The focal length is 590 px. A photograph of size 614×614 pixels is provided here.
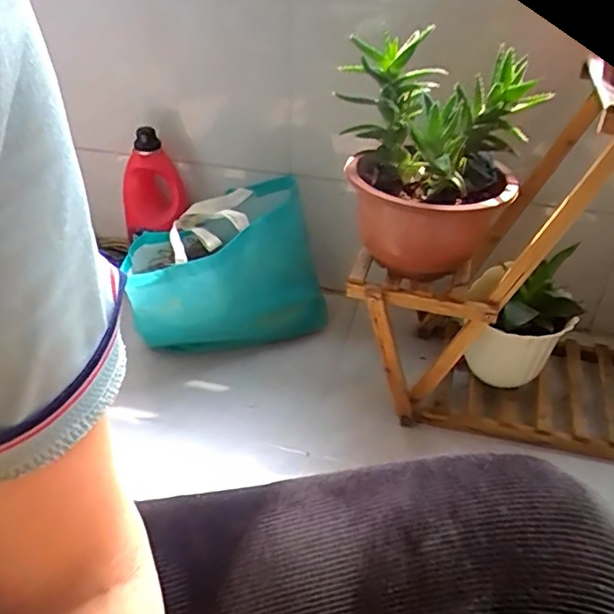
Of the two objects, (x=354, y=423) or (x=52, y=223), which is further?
(x=354, y=423)

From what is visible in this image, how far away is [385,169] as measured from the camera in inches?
33.50

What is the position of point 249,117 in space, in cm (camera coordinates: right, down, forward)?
(-13.0, -42.7, 133.9)

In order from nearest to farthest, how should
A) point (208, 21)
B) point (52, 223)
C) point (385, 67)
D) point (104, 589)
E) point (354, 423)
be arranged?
1. point (52, 223)
2. point (104, 589)
3. point (385, 67)
4. point (354, 423)
5. point (208, 21)

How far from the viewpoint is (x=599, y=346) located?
1.07 meters

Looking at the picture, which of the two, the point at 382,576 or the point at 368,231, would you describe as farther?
the point at 368,231

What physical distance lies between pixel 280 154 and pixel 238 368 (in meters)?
0.49

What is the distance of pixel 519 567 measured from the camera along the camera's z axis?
0.836 ft

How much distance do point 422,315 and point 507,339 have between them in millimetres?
282

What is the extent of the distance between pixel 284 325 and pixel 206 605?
823 mm

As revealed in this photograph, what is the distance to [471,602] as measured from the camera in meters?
0.25

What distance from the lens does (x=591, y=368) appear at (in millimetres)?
1077

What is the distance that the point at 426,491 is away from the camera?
0.28m

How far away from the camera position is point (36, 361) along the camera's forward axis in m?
0.19

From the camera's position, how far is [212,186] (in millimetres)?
1152

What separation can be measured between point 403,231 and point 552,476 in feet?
1.72

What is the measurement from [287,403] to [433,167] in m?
0.47

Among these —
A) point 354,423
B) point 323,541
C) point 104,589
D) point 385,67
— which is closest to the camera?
point 104,589

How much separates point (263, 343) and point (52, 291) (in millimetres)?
917

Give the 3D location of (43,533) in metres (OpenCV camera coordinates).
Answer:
(-0.099, 0.085, 0.222)

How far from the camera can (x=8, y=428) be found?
7.38 inches

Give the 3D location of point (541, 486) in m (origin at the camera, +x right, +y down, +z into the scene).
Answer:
(0.109, 0.083, 0.275)

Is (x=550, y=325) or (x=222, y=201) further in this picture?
(x=222, y=201)
